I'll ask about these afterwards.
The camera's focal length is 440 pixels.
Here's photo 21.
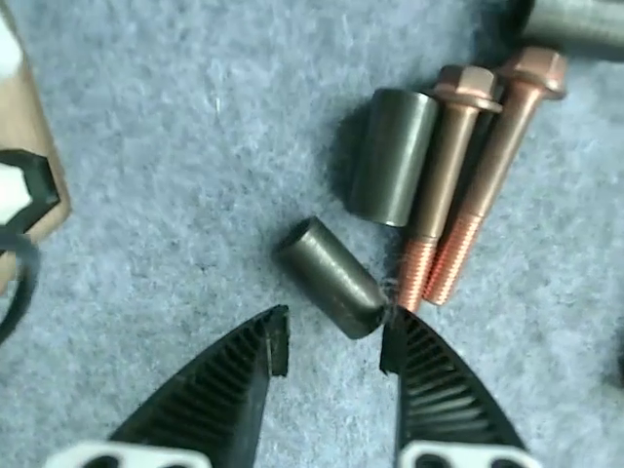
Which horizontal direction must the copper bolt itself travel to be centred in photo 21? left
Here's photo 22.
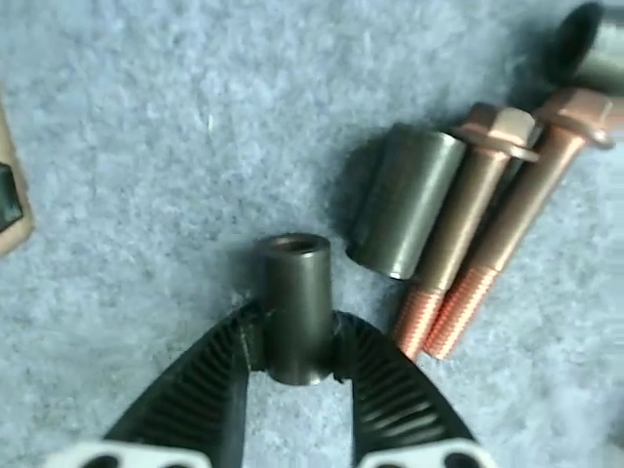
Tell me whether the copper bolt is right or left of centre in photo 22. right
